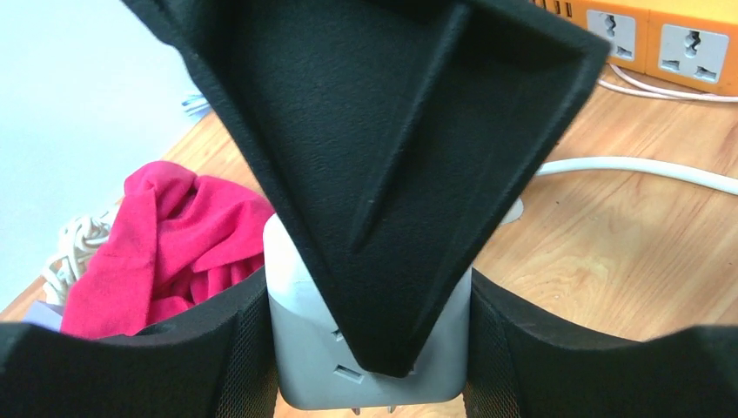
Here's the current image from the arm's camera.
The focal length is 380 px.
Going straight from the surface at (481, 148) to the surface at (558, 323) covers 1.7 inches.
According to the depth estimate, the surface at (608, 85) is 10.1 inches from the camera.
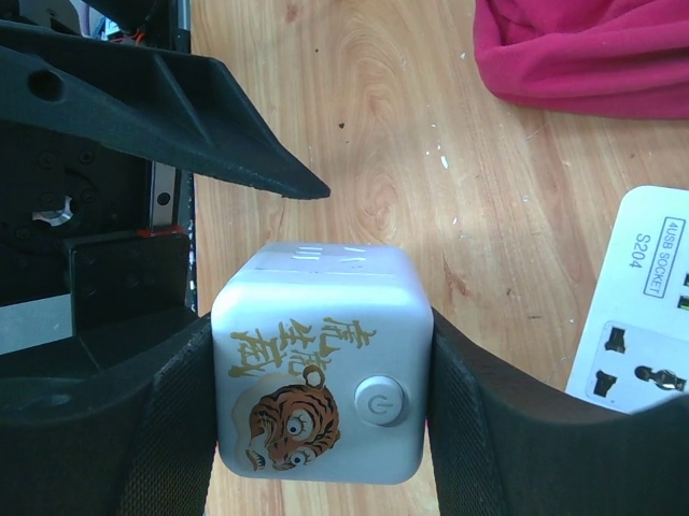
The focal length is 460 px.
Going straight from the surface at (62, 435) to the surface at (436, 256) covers 9.1 inches.
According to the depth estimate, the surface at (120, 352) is 7.3 inches from the camera.
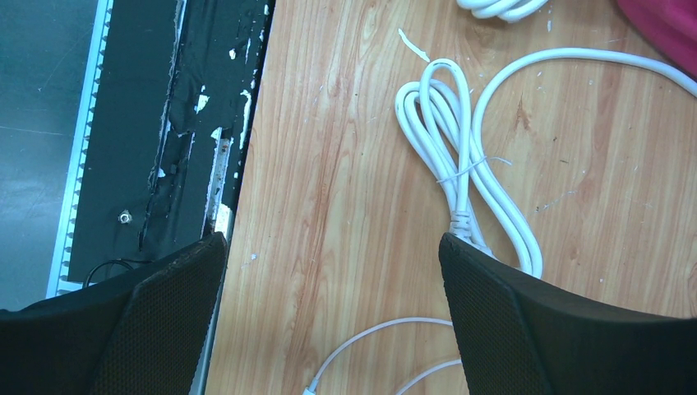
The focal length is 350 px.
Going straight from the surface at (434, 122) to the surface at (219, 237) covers 6.8 inches.
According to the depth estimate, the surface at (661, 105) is 10.6 inches from the camera.
